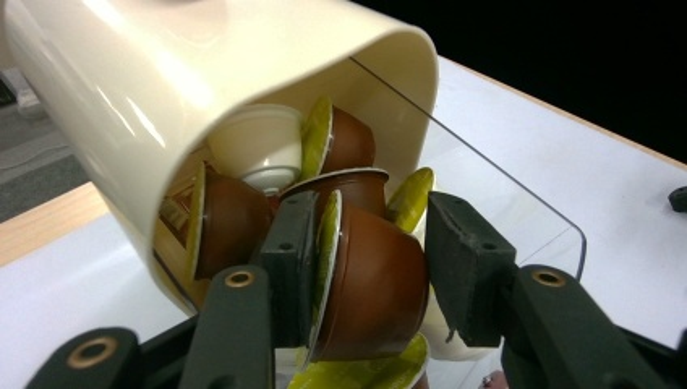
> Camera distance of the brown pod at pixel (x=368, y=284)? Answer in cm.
About 8.5 centimeters.
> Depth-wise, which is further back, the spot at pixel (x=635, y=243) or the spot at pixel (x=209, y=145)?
The spot at pixel (x=635, y=243).
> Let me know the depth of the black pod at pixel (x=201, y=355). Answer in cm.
No black pod in this image.
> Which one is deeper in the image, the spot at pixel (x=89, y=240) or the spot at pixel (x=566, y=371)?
The spot at pixel (x=89, y=240).
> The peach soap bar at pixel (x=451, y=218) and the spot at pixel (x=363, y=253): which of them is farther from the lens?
Not in the image.
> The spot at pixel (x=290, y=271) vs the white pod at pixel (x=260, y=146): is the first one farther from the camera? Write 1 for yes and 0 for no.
0
